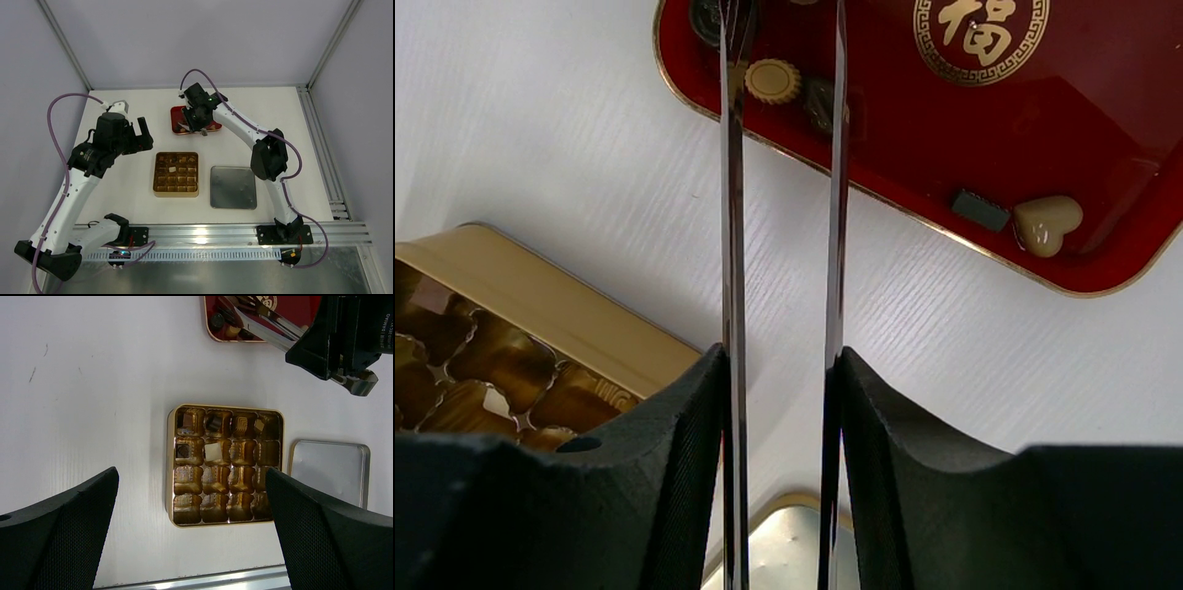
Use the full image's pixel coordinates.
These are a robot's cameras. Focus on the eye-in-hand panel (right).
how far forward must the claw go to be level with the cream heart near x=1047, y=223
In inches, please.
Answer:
3.2 in
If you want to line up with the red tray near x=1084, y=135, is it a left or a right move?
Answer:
right
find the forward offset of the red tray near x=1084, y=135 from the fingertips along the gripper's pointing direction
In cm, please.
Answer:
10.9 cm
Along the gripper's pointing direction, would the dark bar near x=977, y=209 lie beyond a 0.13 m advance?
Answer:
nope
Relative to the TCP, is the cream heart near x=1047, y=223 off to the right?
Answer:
yep
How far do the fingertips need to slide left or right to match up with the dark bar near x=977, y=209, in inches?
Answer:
3.4 in to the right
